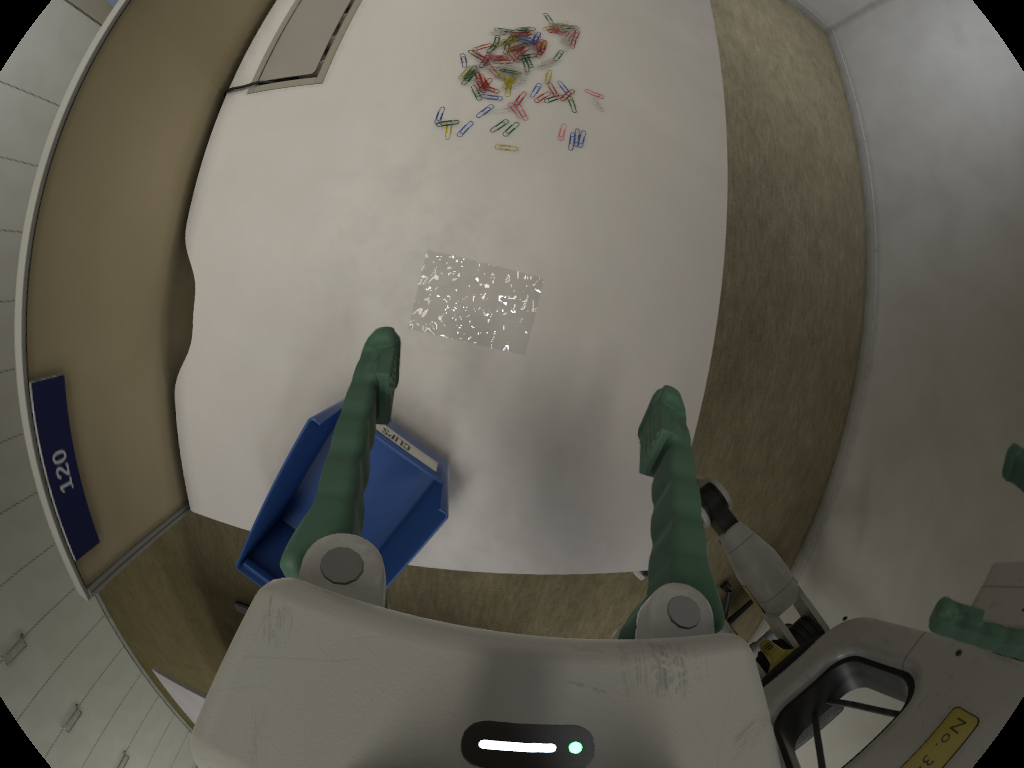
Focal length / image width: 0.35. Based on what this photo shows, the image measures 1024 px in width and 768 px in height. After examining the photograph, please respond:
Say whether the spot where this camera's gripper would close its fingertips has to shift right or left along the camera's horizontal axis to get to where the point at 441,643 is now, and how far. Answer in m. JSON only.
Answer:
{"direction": "left", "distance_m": 0.018}

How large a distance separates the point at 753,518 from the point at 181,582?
9.998 ft

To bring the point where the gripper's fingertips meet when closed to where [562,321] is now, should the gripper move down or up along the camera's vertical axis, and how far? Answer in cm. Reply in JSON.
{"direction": "up", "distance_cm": 7.2}

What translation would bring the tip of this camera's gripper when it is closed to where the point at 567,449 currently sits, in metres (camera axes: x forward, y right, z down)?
(0.261, 0.062, 0.081)

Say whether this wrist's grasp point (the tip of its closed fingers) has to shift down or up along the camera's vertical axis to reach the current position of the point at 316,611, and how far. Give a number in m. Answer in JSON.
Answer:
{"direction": "down", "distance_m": 0.037}

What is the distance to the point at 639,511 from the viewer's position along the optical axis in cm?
47.0

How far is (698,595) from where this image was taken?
69 millimetres

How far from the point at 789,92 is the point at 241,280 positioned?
2421 millimetres

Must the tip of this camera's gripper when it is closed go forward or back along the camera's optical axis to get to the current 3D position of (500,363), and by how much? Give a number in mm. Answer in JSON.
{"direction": "forward", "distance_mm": 232}

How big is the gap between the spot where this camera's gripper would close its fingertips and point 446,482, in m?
0.22

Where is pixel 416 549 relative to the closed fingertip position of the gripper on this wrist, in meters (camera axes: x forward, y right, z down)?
(0.131, -0.097, 0.156)

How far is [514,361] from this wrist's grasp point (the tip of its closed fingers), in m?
0.23

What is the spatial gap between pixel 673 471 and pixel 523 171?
14.86 inches

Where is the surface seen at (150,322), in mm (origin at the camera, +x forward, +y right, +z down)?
(303, -481, -82)

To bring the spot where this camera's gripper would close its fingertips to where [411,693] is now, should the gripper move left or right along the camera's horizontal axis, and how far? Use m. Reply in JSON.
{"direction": "left", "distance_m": 0.021}

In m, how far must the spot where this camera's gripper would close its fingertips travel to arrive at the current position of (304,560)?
0.13

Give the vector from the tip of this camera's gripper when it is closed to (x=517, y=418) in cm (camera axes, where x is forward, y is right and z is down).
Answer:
(24.6, 0.0, 4.1)

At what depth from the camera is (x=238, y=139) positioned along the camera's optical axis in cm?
30.9

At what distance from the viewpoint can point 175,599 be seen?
46.17 inches

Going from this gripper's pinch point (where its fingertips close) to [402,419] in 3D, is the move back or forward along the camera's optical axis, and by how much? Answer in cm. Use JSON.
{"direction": "forward", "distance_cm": 23.1}
